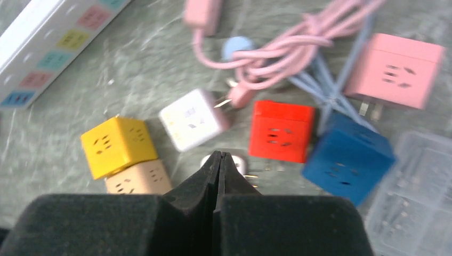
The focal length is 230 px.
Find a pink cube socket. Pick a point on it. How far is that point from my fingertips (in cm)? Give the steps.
Where the fingertips would meet: pixel (221, 156), depth ≈ 14.9 cm
Pink cube socket: pixel (397, 65), depth ≈ 21.2 cm
Ahead = object depth - fingertip depth = 21.2 - 14.9 = 6.3 cm
Right of the fingertips ≈ 16.1 cm
Down from the fingertips ≈ -7.6 cm
Total distance = sqrt(ahead^2 + right^2 + down^2) = sqrt(6.3^2 + 16.1^2 + (-7.6)^2) = 18.9 cm
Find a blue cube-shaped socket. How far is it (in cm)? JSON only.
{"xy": [352, 158], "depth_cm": 20.2}
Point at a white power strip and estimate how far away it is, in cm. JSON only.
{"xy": [57, 26], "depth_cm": 27.4}
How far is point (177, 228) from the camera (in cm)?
4.5
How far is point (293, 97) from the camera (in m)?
0.29
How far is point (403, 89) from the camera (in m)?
0.21
